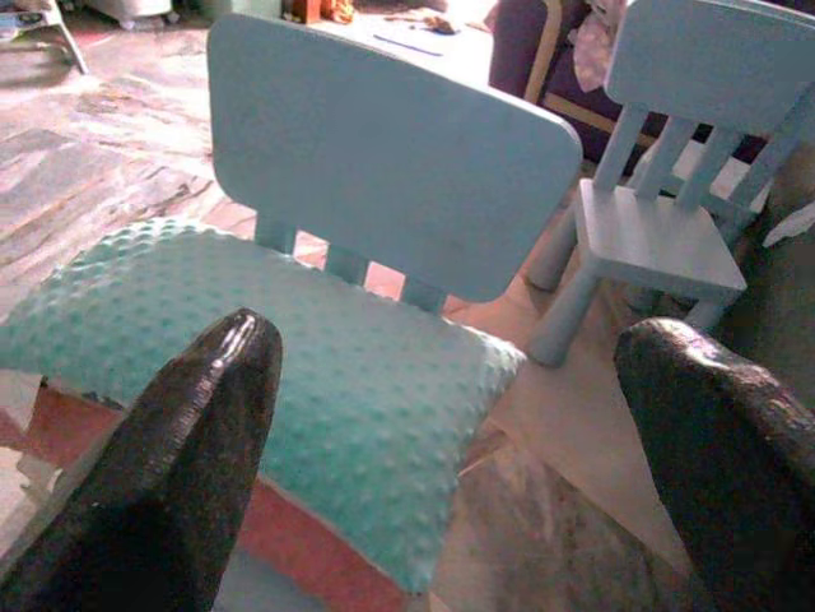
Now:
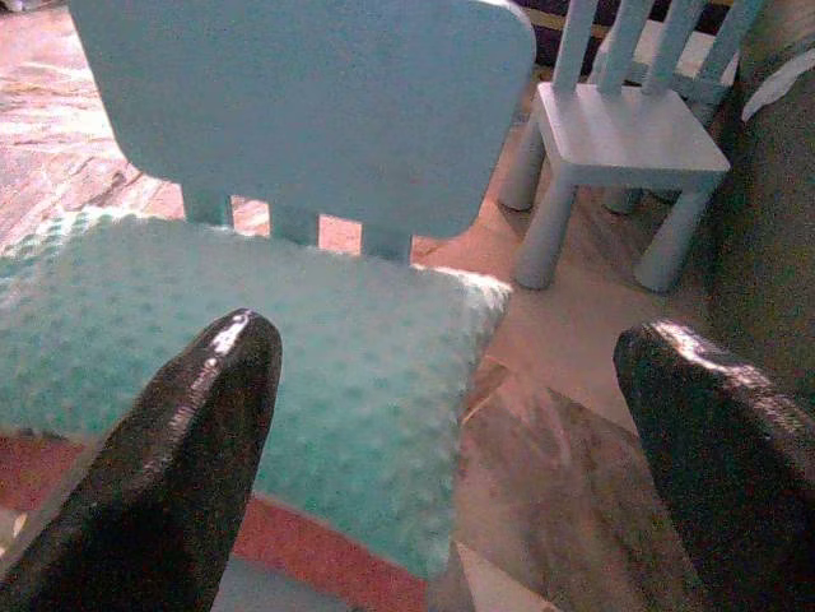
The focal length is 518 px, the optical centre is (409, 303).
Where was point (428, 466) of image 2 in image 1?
[430, 492]
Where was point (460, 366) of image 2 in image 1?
[471, 413]
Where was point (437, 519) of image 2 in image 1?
[428, 541]
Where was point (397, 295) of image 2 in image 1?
[427, 342]
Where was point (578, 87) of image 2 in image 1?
[617, 188]
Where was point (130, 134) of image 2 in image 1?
[226, 160]
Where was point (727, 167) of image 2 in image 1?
[743, 287]
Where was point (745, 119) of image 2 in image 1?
[766, 246]
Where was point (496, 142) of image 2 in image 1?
[534, 229]
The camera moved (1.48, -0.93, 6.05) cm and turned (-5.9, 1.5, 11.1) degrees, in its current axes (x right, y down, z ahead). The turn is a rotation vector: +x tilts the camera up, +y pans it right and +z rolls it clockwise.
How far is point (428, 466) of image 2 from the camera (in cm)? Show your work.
In image 1: (430, 492)
Lens distortion: small
With the camera's turn undone = (430, 492) rotated by (5.9, -1.5, -11.1) degrees = (446, 428)
Shift in y = 428 - 466 = -38 px
Pixels from centre = 428 - 303 = 125 px
Depth = (focal length * move down - pixels from centre * move ahead) / shift = (518 * (-0.93) - 125 * 6.05) / (-38) = (-481.74 - 756.25) / (-38) = -1237.99 / (-38) = 32.6 cm
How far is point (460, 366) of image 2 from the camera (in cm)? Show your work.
In image 1: (471, 413)
Lens distortion: small
With the camera's turn undone = (471, 413) rotated by (5.9, -1.5, -11.1) degrees = (471, 346)
Shift in y = 346 - 366 = -20 px
Pixels from centre = 346 - 303 = 43 px
Depth = (focal length * move down - pixels from centre * move ahead) / shift = (518 * (-0.93) - 43 * 6.05) / (-20) = (-481.74 - 260.15) / (-20) = -741.89 / (-20) = 37.1 cm
